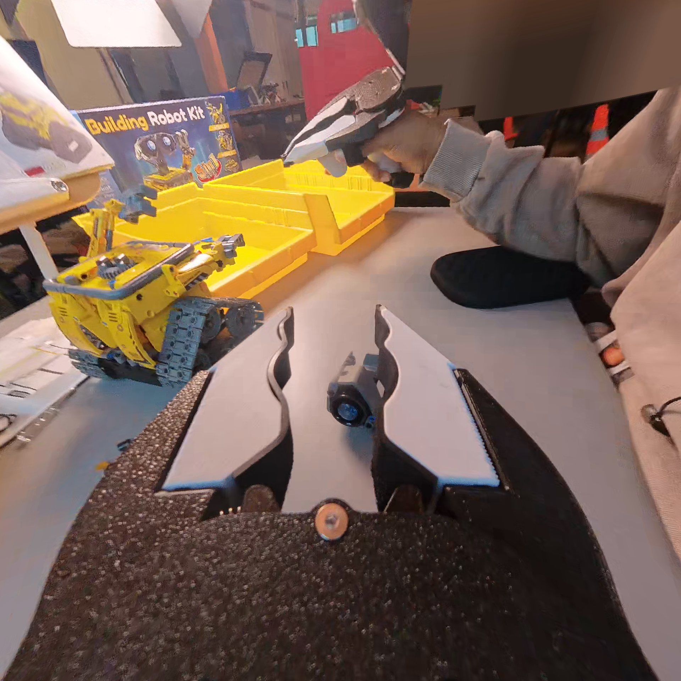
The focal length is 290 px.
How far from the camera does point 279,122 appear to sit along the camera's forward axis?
2.274 metres

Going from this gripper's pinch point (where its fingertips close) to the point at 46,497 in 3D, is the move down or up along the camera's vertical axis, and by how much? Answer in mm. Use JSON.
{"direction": "down", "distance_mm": 134}

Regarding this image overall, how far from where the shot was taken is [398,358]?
0.328ft

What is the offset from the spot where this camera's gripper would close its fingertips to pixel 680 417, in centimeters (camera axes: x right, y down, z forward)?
(19.6, 5.9, 1.2)

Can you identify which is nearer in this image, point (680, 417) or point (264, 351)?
point (264, 351)

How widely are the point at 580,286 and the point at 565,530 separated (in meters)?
0.394

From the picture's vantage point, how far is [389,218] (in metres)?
0.604

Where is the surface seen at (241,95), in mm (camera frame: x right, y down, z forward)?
(-759, -1871, 2186)

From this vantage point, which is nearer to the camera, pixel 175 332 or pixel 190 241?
pixel 175 332

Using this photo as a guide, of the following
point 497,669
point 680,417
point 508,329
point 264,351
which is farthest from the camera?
point 508,329

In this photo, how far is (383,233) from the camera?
1.802 ft

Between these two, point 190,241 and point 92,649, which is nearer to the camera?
point 92,649

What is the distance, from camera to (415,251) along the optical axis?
1.572ft

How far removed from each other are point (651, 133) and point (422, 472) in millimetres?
392

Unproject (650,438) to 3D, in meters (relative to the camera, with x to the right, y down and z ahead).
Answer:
(0.210, 0.067, 0.194)

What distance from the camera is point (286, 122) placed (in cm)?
243.9

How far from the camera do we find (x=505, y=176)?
1.111 feet

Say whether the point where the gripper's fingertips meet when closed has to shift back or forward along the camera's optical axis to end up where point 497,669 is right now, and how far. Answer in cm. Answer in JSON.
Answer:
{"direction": "back", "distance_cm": 11.5}

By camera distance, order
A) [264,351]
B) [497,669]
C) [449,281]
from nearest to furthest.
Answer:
1. [497,669]
2. [264,351]
3. [449,281]

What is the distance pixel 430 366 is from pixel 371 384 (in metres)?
0.113

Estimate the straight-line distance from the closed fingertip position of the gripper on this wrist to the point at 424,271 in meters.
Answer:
0.313

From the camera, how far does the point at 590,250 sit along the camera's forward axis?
13.33 inches

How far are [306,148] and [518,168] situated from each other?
0.826 feet

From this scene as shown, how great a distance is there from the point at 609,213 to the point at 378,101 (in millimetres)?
276

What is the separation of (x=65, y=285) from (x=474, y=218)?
0.435 m

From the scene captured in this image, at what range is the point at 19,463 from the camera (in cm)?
24.1

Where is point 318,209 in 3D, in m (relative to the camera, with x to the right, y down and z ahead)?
(-0.033, -0.197, 0.432)
